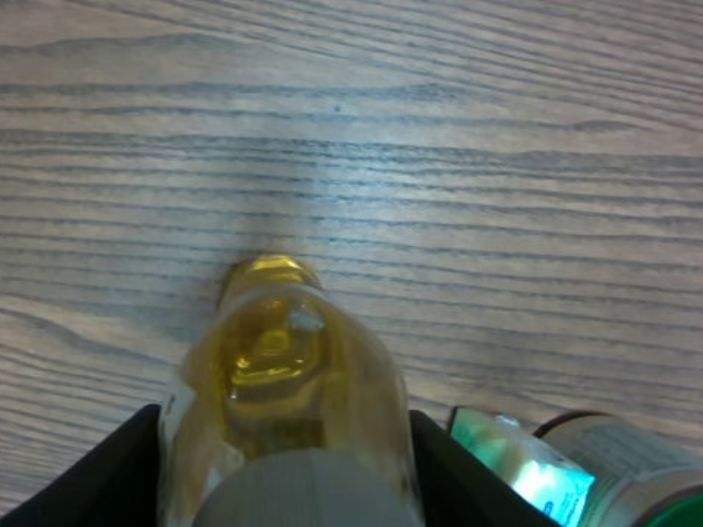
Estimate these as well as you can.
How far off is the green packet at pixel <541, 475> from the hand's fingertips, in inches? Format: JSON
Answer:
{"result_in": 4.3}
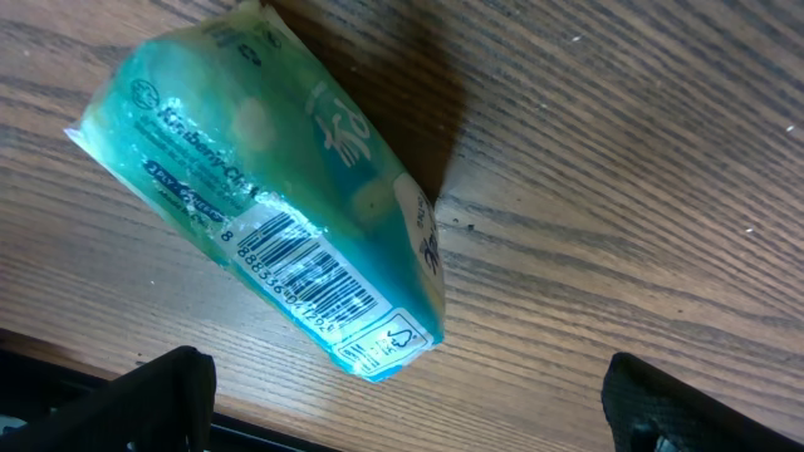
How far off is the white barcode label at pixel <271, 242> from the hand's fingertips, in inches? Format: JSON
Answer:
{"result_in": 1.8}
